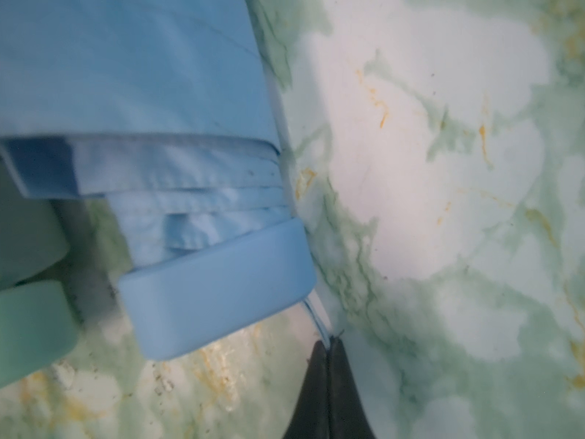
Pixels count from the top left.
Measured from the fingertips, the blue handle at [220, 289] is 0.052m away.
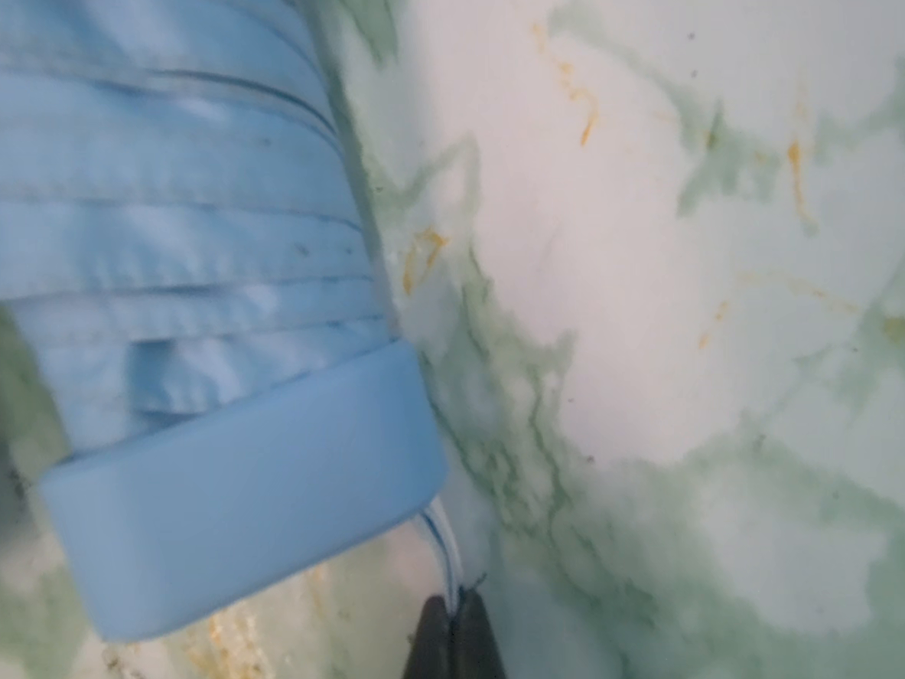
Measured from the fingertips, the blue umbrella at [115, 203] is 0.083m away.
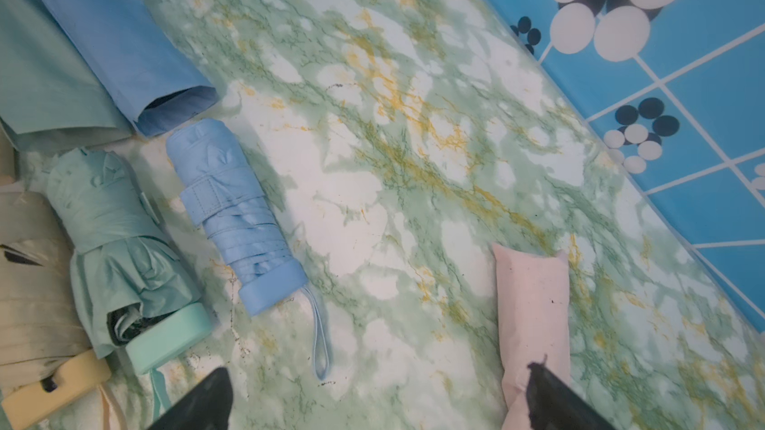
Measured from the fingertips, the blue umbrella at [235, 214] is 0.197m away.
